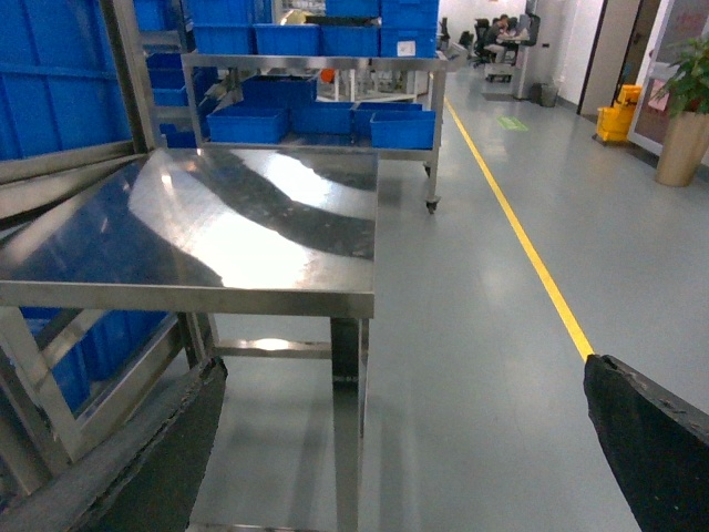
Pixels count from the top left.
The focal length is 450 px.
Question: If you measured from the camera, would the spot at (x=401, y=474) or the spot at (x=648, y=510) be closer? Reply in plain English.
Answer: That's the spot at (x=648, y=510).

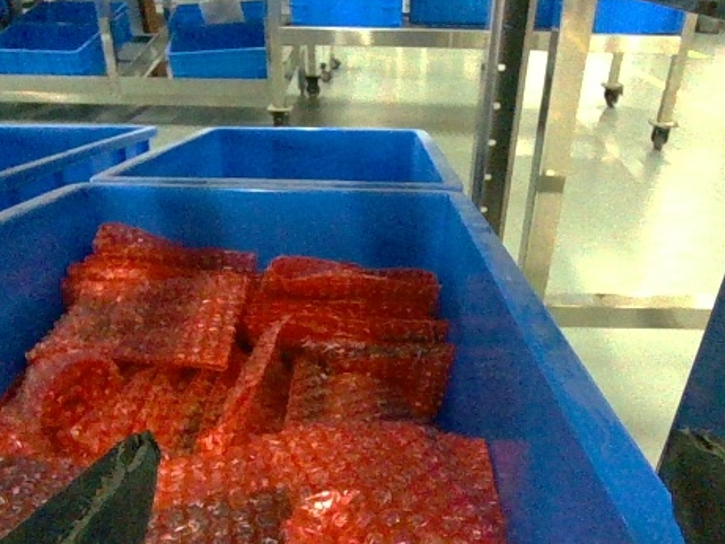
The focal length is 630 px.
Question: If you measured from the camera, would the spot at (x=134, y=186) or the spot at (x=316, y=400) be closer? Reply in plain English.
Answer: That's the spot at (x=316, y=400).

